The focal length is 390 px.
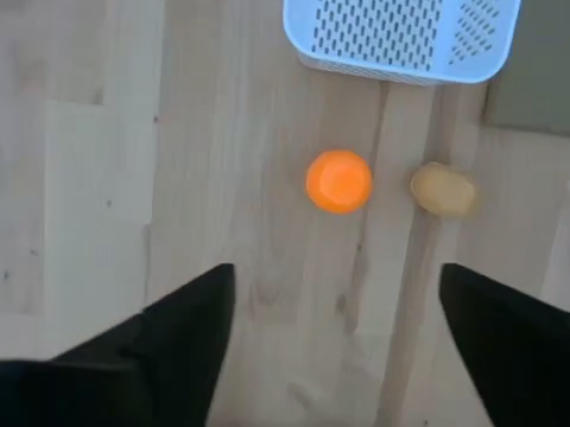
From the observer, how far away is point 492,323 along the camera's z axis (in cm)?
8.0

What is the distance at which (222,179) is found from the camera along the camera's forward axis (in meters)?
0.341

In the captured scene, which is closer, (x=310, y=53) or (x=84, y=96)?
(x=310, y=53)

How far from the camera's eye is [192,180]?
34.1cm

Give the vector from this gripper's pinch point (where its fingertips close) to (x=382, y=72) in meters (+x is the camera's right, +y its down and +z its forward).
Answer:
(0.053, -0.120, 0.161)

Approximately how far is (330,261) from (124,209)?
0.190 meters

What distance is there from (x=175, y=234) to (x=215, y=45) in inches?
6.49

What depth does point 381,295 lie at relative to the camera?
360mm

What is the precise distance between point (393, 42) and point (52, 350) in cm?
41.3

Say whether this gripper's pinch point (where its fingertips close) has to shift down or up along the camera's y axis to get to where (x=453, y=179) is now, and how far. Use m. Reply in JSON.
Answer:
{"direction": "up", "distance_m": 0.048}

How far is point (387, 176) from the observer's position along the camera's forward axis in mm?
341

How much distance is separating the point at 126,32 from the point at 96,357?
1.072 feet

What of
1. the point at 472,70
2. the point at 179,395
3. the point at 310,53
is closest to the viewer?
the point at 179,395

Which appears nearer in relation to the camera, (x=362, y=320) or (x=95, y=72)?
(x=95, y=72)

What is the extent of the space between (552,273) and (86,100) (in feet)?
1.490

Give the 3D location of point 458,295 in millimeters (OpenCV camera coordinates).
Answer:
(44, 21, 94)

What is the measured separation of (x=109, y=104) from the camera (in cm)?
33.0

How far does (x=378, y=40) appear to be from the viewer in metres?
0.320

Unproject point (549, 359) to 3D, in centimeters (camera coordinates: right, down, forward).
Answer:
(4.6, 2.6, 6.4)

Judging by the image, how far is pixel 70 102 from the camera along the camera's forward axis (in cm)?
32.9

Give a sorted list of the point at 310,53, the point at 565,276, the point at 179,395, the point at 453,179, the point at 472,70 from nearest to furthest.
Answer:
the point at 179,395 → the point at 310,53 → the point at 472,70 → the point at 453,179 → the point at 565,276

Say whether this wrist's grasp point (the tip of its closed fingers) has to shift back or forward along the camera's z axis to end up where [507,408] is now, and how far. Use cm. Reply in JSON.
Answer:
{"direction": "back", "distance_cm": 3.3}

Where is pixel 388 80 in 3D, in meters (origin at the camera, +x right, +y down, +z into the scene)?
(0.090, -0.115, 0.326)

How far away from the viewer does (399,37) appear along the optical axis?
31.9cm

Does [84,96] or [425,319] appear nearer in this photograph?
[84,96]

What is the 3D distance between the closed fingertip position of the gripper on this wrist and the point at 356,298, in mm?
264

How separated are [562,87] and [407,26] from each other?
0.477ft
